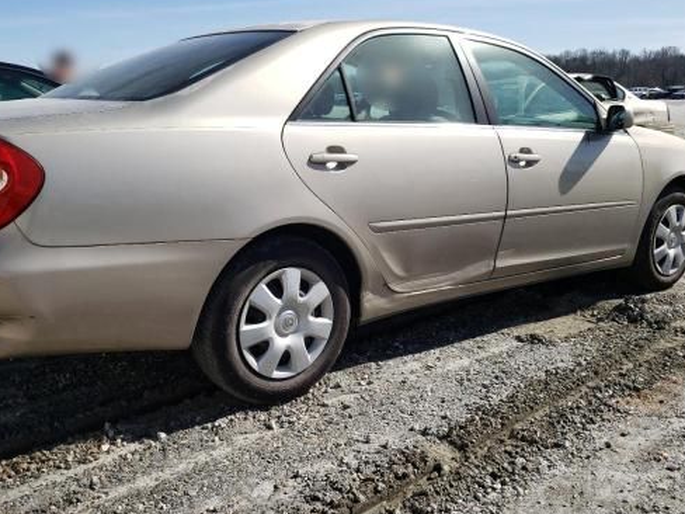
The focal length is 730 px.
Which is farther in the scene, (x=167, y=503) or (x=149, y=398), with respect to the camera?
(x=149, y=398)

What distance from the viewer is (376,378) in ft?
10.9

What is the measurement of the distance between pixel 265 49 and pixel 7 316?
1485 millimetres

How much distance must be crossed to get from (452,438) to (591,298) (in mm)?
2145

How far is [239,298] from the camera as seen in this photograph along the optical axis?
2.77 metres

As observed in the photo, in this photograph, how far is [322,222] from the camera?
2.92 metres

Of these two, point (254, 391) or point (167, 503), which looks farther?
point (254, 391)

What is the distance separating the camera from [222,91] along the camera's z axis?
9.11 ft

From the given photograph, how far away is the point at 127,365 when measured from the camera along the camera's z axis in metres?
3.34

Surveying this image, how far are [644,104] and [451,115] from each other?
8916 millimetres

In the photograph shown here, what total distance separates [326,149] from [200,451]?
49.5 inches

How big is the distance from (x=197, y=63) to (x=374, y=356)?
1.61 meters

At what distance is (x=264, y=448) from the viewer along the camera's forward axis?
105 inches

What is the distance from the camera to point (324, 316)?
3.07m

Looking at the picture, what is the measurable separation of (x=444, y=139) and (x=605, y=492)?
64.2 inches

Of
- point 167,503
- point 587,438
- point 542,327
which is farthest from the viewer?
point 542,327

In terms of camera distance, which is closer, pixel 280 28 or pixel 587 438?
pixel 587 438

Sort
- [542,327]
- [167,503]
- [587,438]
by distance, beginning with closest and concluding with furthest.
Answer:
[167,503] → [587,438] → [542,327]

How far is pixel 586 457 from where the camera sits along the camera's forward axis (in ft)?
8.79

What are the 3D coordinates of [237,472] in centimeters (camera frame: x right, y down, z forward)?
(-36, 73, 251)

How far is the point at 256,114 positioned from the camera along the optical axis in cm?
280

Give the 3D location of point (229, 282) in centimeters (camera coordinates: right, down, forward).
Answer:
(-43, 10, 275)

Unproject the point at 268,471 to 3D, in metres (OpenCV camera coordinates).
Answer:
(-0.25, 0.73, 2.52)
